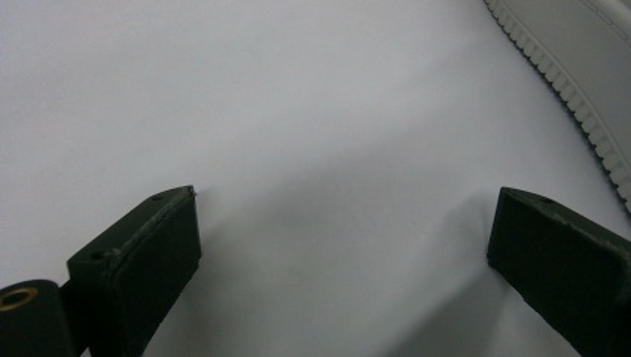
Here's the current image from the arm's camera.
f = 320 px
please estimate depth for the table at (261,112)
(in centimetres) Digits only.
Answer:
12.9
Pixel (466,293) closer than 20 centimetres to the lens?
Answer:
Yes.
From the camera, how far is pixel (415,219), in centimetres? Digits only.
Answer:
10.6
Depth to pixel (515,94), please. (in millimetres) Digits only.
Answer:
138
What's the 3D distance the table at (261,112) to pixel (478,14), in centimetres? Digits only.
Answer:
12.4
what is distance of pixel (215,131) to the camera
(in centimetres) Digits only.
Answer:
12.4
